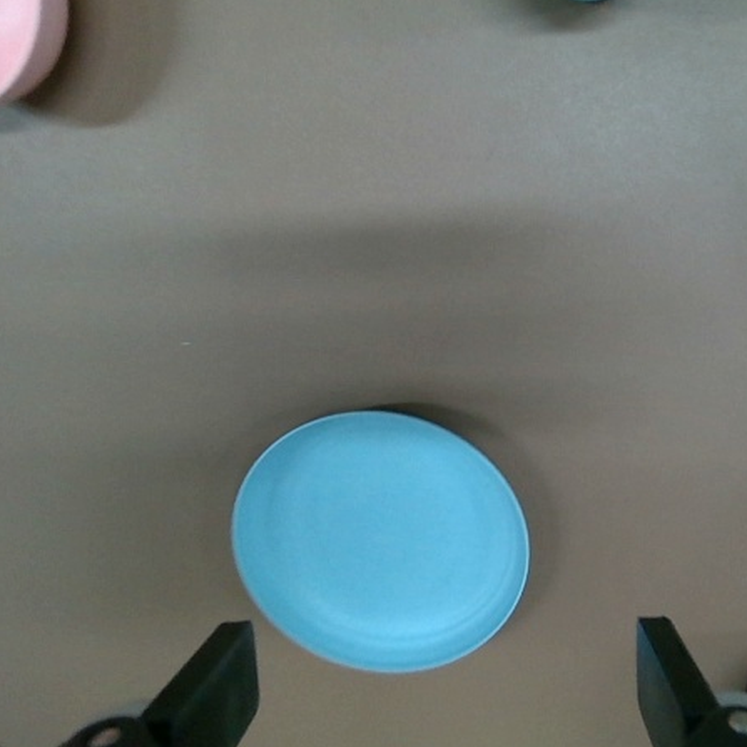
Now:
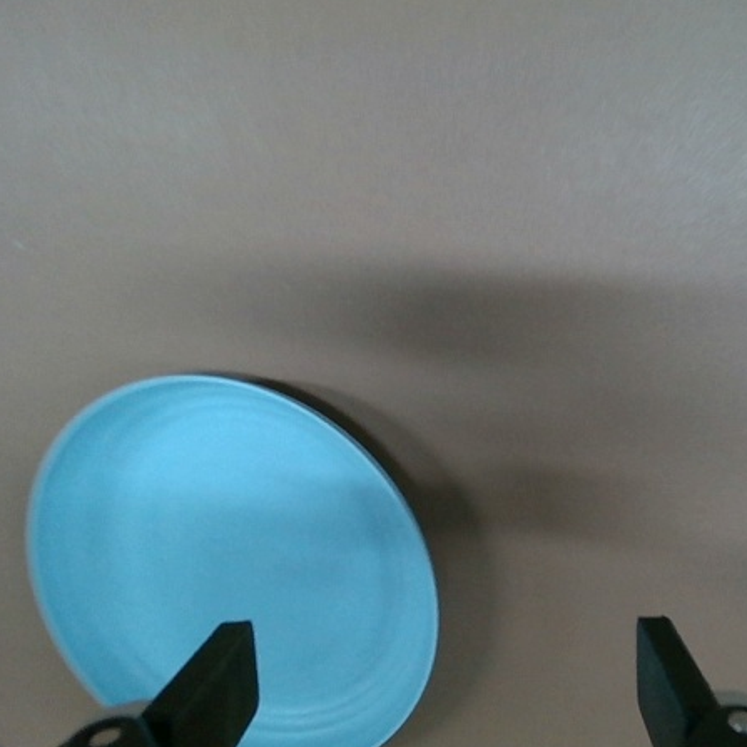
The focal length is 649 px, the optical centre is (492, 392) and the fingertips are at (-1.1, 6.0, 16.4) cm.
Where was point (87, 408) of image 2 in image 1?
[256, 462]
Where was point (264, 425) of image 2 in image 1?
[374, 435]
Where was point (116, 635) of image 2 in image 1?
[293, 598]
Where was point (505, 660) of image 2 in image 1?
[571, 547]
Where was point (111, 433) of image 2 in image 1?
[273, 469]
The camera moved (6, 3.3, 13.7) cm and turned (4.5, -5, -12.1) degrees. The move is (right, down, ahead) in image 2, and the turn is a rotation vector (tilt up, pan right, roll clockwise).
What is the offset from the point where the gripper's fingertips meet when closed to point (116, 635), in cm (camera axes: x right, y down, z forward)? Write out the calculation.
Match in image 1: (293, 598)
Lens distortion: small
Corrected for the turn = (293, 598) rotated by (-4.5, 5, 12.1) degrees = (305, 608)
Shift in x = 305 − 116 = 189 px
Pixels from centre = 305 − 492 = -187 px
Depth = (focal length × move right − pixels from centre × move ahead) ÷ shift = (649 × 6 − (-187) × 13.7) ÷ 189 = (3894 − (-2561.9)) ÷ 189 = 6455.9 ÷ 189 = 34.2 cm
Right of the camera ≈ -20.1 cm
Down from the camera ≈ 13.0 cm
From the fingertips = (right, down, depth) − fingertips = (-20.1, 13.0, 34.2) − (-1.1, 6.0, 16.4) = (-19.0, 7.0, 17.8) cm
Between the fingers? no
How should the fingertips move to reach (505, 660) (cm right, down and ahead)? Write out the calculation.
Match in image 1: (571, 547)
Lens distortion: small
Corrected for the turn = (571, 547) rotated by (-4.5, 5, 12.1) degrees = (590, 624)
Shift in x = 590 − 505 = 85 px
Pixels from centre = 590 − 492 = 98 px
Depth = (focal length × move right − pixels from centre × move ahead) ÷ shift = (649 × 6 − 98 × 13.7) ÷ 85 = (3894 − 1342.6) ÷ 85 = 2551.4 ÷ 85 = 30.0 cm
Right of the camera = (x − centre x) × depth ÷ focal length = (505 − 492) × 30.0 ÷ 649 = 0.6 cm
Down from the camera = (y − centre y) × depth ÷ focal length = (660 − 392) × 30.0 ÷ 649 = 12.4 cm
From the fingertips = (right, down, depth) − fingertips = (0.6, 12.4, 30.0) − (-1.1, 6.0, 16.4) = (1.7, 6.4, 13.6) cm
Between the fingers? no
